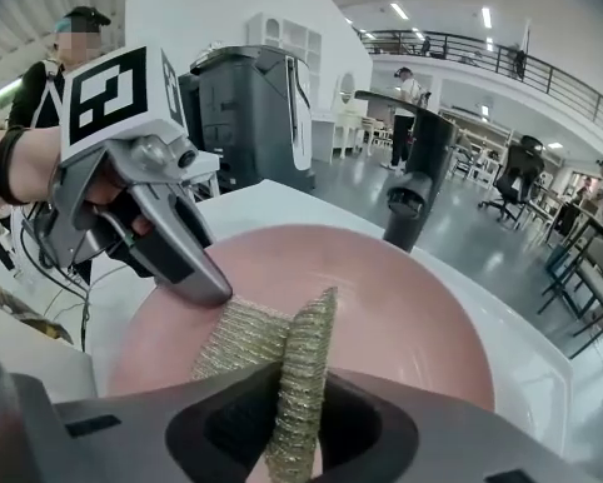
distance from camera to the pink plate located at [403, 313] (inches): 5.0
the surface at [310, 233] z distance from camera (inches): 5.7
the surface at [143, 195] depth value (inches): 3.7
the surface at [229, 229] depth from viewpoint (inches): 12.3
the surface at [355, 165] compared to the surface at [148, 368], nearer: surface at [148, 368]
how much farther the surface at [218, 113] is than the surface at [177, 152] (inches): 34.0
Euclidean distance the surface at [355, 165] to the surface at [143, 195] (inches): 121.0
